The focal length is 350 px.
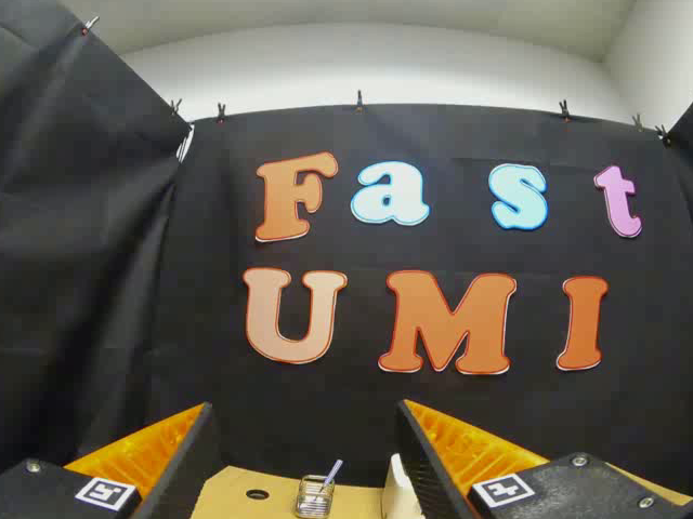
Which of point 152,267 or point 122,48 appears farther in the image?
point 122,48

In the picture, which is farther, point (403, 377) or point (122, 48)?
point (122, 48)

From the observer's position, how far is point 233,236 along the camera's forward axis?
39.98 inches

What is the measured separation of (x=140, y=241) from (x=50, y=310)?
0.40m

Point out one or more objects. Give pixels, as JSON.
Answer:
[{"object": "small clear cup", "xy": [314, 497]}]

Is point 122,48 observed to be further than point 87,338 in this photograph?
Yes

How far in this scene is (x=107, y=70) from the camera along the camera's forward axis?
2.577ft

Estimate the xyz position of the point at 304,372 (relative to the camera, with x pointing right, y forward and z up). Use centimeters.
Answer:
(-10.1, 86.1, -33.2)

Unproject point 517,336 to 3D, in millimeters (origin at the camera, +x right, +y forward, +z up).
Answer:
(435, 806, -221)

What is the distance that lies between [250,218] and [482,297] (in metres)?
0.70

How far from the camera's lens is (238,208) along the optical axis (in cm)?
104.7

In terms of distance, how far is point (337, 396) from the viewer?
2.721 feet

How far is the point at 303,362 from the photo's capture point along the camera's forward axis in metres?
0.87

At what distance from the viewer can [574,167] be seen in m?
0.93

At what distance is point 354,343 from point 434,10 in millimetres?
2250

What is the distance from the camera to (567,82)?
153.2 centimetres

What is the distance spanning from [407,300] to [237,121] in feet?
3.14

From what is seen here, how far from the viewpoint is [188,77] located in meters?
1.77
